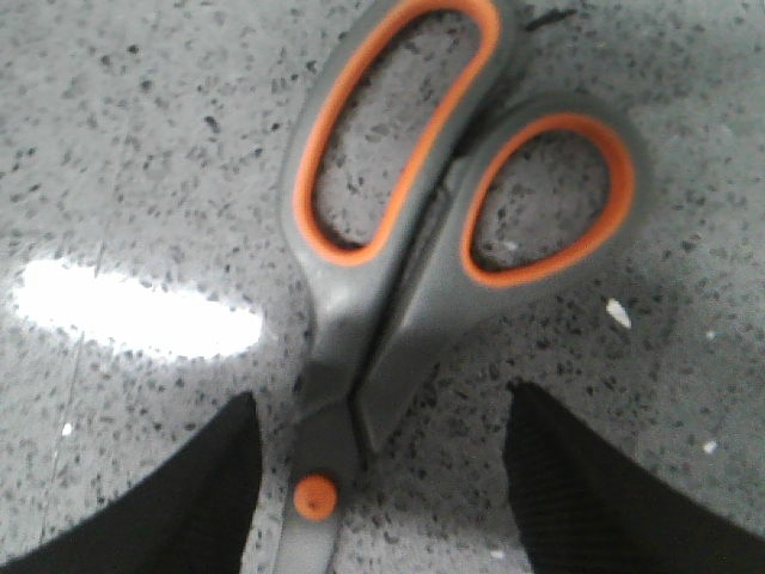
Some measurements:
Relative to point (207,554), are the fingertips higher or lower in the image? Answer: higher
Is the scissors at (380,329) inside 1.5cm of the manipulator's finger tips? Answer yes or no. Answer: no
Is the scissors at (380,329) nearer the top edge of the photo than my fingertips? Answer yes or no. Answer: yes
